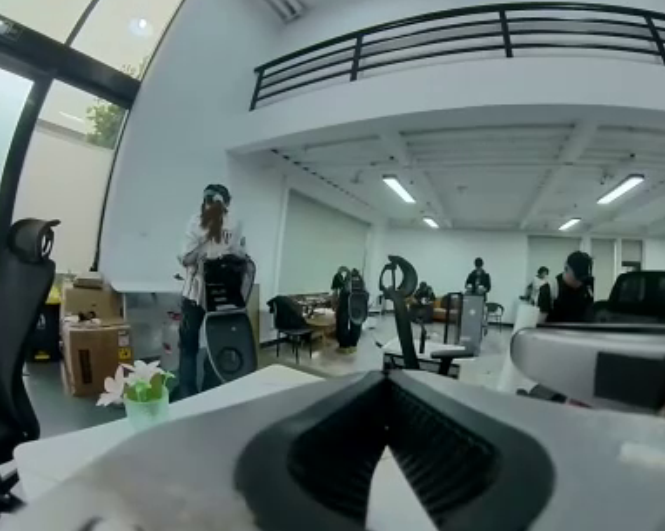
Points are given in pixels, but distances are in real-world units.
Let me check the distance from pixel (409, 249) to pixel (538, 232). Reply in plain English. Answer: About 8.7 ft, straight-line.
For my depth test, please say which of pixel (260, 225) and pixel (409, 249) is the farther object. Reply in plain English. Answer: Probably pixel (409, 249).
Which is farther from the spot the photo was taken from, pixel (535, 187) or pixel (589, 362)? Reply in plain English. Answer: Pixel (535, 187), it's more distant.
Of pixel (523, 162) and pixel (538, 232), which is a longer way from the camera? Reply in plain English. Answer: Pixel (538, 232) is further away.
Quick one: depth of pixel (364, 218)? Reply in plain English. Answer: 16.8 ft or so.
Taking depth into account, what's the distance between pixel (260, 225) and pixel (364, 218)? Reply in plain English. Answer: Straight line: 7.7 ft.
